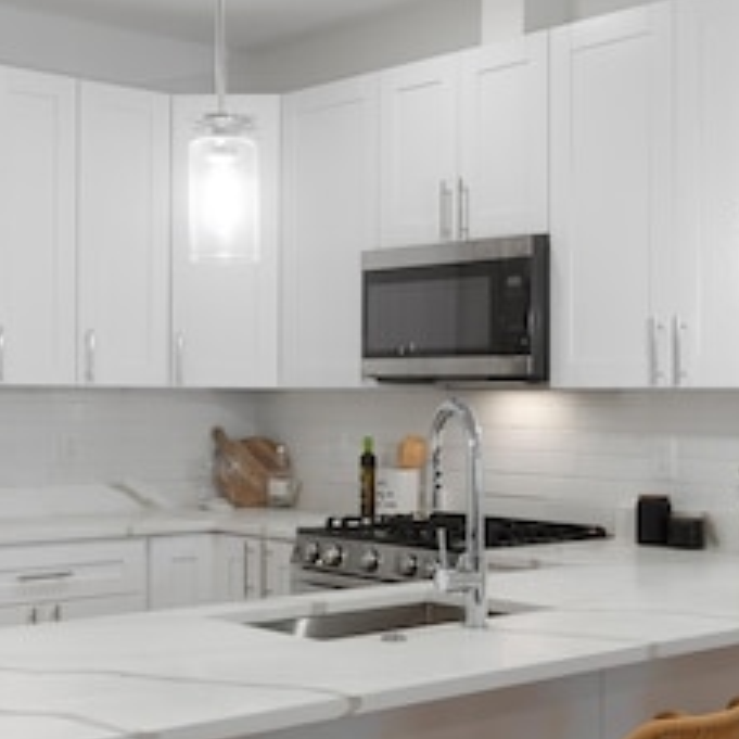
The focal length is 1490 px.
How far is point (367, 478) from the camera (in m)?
5.20
